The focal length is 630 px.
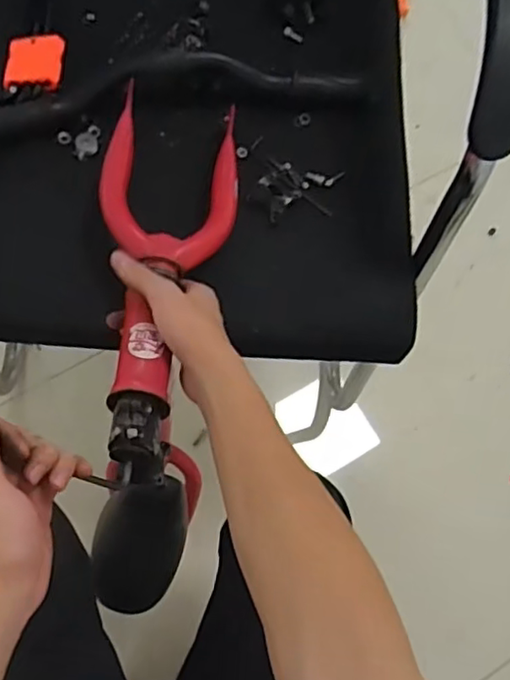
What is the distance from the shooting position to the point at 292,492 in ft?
1.229

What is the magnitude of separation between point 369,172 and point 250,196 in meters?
0.131

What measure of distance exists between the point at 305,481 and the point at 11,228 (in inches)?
16.29

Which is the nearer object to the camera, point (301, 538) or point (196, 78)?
point (301, 538)

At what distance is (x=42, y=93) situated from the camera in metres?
0.657

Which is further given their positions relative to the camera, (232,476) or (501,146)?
(501,146)

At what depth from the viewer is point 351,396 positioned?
0.936 m

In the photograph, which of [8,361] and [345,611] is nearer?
[345,611]

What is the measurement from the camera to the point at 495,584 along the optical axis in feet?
3.366

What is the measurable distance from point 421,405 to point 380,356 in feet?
1.742

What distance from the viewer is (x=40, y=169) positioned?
2.126ft

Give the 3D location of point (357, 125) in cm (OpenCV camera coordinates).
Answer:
(10.3, -20.2, 70.1)

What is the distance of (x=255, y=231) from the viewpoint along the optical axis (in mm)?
657

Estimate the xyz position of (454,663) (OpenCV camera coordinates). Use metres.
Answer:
(0.345, 0.558, 0.991)

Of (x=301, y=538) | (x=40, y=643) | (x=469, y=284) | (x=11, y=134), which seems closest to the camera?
(x=301, y=538)

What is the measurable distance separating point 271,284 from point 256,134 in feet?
0.506

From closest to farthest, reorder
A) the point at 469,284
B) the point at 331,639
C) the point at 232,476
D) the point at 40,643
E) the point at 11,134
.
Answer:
the point at 331,639 → the point at 232,476 → the point at 40,643 → the point at 11,134 → the point at 469,284

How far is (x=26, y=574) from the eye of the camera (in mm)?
346

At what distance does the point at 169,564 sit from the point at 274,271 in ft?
1.193

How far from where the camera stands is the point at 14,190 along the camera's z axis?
637 mm

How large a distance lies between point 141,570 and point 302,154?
0.491 m

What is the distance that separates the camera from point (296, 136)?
69.9 centimetres

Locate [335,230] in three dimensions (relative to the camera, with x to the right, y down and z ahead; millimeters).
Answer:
(80, -100, 679)
